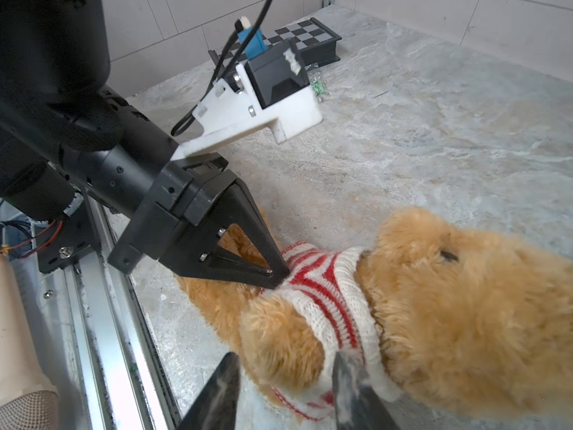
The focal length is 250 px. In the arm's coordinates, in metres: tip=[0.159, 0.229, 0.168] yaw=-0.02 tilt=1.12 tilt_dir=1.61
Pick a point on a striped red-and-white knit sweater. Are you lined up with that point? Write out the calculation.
Striped red-and-white knit sweater: pixel (320, 287)
Where the gripper would land if lowered straight down: (286, 379)
Gap right in the image ~ 0.020 m
Gap up in the image ~ 0.044 m
Image right, in the arm's axes = (cos(yaw), sin(yaw)) = (cos(-0.02), sin(-0.02)) = (1.000, -0.020)
Image up, in the arm's axes = (-sin(yaw), cos(yaw)) = (0.020, 1.000)
Move = gap right * image right + gap up * image up = 0.020 * (1.000, -0.020) + 0.044 * (0.020, 1.000) = (0.021, 0.044) m
Target = tip + move = (0.159, 0.229) + (0.021, 0.044) = (0.180, 0.273) m
Distance to move = sqrt(0.021**2 + 0.044**2) = 0.049 m
Lined up (within 0.02 m)? 0.049 >= 0.02, so no
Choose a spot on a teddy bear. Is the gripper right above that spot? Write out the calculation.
Teddy bear: pixel (487, 326)
Where the gripper would land if lowered straight down: (286, 379)
Gap right in the image ~ 0.091 m
Gap up in the image ~ 0.016 m
Image right, in the arm's axes = (cos(yaw), sin(yaw)) = (cos(-0.02), sin(-0.02)) = (1.000, -0.020)
Image up, in the arm's axes = (-sin(yaw), cos(yaw)) = (0.020, 1.000)
Move = gap right * image right + gap up * image up = 0.091 * (1.000, -0.020) + 0.016 * (0.020, 1.000) = (0.091, 0.014) m
Target = tip + move = (0.159, 0.229) + (0.091, 0.014) = (0.250, 0.243) m
Distance to move = sqrt(0.091**2 + 0.014**2) = 0.092 m
Lined up (within 0.02 m)? 0.092 >= 0.02, so no
